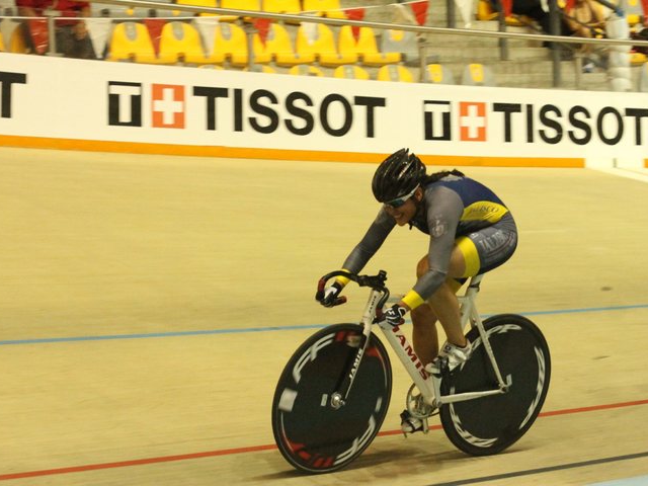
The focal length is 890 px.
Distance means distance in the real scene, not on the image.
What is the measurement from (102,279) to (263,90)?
4.24m

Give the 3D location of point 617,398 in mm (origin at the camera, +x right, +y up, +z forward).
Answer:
(1429, -758, 4318)

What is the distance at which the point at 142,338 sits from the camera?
195 inches

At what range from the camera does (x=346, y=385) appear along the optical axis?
3167 mm

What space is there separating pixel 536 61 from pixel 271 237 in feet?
17.3

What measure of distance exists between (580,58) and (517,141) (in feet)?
4.51

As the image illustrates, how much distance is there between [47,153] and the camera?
871 centimetres

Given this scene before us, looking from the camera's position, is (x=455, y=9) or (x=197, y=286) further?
(x=455, y=9)

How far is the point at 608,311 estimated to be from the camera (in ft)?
20.1

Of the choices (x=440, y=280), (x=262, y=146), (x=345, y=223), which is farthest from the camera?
(x=262, y=146)

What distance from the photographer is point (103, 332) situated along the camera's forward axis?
5032 millimetres

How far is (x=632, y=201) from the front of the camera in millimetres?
9747

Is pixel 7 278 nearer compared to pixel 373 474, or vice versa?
pixel 373 474

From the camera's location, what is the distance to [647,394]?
14.4 feet

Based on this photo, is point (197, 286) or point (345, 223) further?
point (345, 223)

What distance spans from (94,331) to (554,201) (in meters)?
5.77

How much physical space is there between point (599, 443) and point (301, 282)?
9.83 feet

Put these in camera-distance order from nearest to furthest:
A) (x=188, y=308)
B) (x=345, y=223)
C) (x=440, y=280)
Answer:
1. (x=440, y=280)
2. (x=188, y=308)
3. (x=345, y=223)

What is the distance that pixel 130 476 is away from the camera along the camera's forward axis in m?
3.16

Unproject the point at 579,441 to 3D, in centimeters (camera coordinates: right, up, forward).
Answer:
(106, -82, 366)

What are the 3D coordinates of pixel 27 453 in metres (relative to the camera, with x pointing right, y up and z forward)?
(-1.12, -0.79, 3.36)

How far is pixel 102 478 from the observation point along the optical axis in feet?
10.3

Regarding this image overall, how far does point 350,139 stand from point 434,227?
7170 mm
